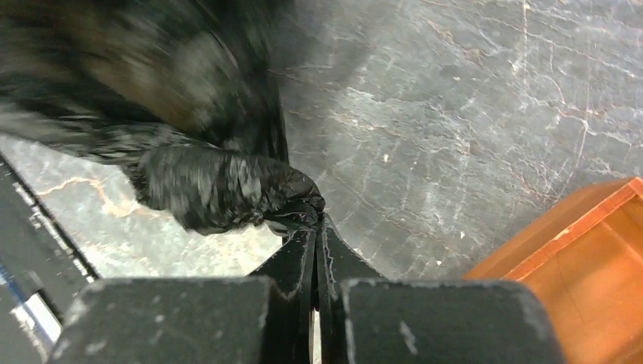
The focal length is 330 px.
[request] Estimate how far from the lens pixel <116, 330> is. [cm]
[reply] 3.0 centimetres
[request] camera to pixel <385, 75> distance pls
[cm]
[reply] 24.1 centimetres
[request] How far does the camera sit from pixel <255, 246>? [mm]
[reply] 245 millimetres
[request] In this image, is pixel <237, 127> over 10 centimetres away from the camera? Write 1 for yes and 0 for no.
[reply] 1
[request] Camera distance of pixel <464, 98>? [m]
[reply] 0.227 metres
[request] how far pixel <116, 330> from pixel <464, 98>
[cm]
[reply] 24.2 centimetres
